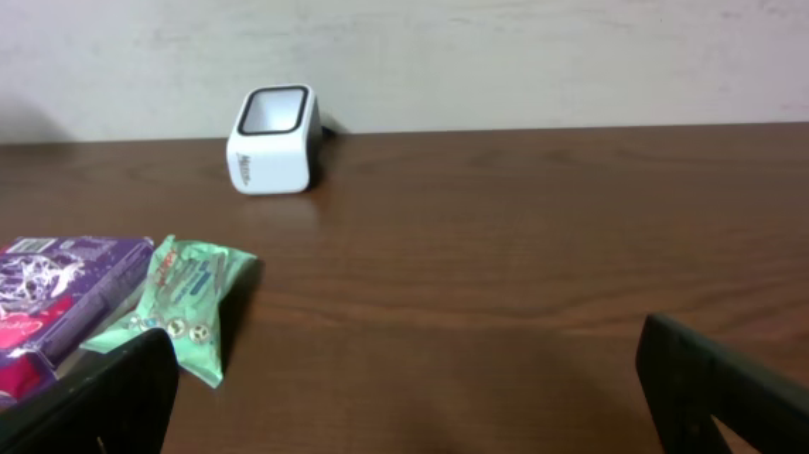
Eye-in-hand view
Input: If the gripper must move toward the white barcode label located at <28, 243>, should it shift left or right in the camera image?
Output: left
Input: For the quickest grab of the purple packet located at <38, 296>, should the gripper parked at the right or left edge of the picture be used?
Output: left
